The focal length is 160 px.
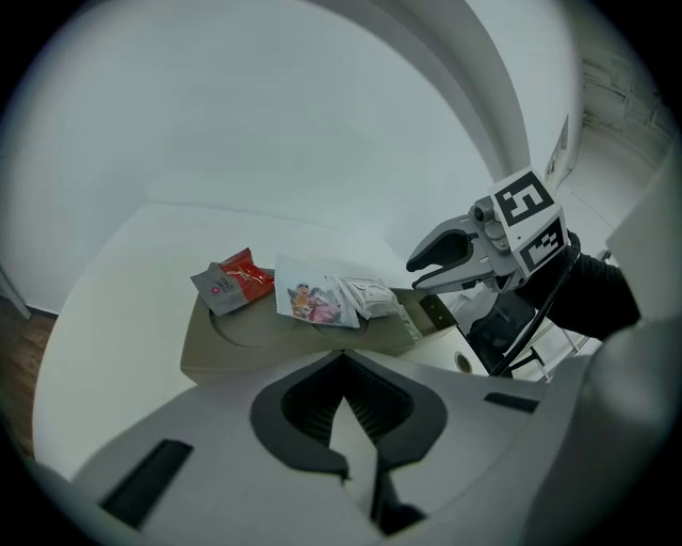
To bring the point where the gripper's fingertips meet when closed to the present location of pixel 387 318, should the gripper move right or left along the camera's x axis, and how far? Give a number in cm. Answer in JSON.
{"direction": "right", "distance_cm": 5.4}

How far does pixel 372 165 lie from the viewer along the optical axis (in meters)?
0.424

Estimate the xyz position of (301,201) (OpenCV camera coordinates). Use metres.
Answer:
(-0.114, -0.206, 0.431)

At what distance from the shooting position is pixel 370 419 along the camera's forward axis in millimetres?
72

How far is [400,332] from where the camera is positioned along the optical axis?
19.4 centimetres

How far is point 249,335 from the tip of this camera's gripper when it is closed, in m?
0.085

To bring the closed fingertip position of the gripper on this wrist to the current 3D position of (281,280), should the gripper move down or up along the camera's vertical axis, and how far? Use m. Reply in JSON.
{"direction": "up", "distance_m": 0.045}

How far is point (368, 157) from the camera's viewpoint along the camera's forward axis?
15.81 inches

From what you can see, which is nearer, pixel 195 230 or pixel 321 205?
pixel 195 230

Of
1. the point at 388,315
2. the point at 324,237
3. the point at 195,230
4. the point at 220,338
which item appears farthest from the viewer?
the point at 324,237

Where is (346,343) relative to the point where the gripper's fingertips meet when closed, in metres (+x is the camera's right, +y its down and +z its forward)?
(-0.002, 0.018, 0.043)

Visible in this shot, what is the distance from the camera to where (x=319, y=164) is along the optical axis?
0.376 meters

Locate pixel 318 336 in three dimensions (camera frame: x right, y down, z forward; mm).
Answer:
(-22, 61, 146)

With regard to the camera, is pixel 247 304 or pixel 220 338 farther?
pixel 247 304

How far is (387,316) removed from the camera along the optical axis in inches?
8.13

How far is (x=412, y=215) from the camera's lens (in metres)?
0.626

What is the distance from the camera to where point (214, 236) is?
27.2 centimetres

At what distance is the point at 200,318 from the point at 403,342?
215mm

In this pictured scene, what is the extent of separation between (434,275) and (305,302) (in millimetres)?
158

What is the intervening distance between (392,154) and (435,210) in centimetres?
37.1

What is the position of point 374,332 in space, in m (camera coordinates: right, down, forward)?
(0.039, 0.069, 0.178)

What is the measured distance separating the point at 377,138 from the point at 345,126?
10.1cm

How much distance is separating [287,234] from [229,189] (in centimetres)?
19.4

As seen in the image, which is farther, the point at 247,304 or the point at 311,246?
the point at 311,246

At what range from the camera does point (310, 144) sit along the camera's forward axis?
0.333 m

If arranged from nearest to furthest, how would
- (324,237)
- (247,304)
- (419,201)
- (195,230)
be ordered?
(247,304) → (195,230) → (324,237) → (419,201)

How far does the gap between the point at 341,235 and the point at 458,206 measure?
2.183ft
